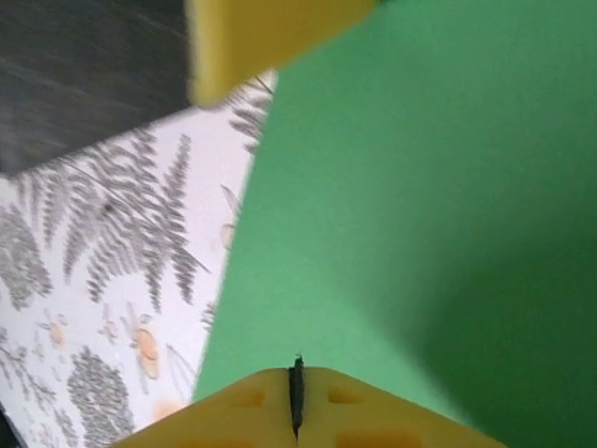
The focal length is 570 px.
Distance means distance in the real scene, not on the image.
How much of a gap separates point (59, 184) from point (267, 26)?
0.525 ft

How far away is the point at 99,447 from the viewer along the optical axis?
24.2 cm

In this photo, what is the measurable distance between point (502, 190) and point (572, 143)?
0.044 feet

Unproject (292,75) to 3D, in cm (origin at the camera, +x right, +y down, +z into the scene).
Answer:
(-0.1, -3.2, 12.0)

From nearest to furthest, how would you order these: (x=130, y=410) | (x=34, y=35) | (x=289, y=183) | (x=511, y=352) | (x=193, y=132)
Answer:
(x=34, y=35) < (x=511, y=352) < (x=289, y=183) < (x=193, y=132) < (x=130, y=410)

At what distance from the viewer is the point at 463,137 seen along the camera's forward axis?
0.316 feet

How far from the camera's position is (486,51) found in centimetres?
9.0

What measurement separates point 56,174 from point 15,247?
0.070 metres

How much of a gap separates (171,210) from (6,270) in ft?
0.530

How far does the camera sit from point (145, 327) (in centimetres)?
19.1

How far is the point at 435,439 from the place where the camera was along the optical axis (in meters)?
0.070

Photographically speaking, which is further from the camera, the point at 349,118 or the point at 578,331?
the point at 349,118

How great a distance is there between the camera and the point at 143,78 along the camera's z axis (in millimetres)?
81

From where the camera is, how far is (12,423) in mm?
332

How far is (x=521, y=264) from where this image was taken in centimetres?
9.5

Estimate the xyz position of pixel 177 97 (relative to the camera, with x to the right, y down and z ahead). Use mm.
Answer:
(-18, -19, 83)

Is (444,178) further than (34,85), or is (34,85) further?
(444,178)

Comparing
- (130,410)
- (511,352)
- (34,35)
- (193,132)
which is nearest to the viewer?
(34,35)

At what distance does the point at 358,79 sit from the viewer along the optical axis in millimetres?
108

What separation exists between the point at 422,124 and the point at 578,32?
29 millimetres

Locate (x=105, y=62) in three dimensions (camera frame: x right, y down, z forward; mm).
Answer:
(-28, -23, 79)

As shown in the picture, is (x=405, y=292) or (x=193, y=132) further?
(x=193, y=132)
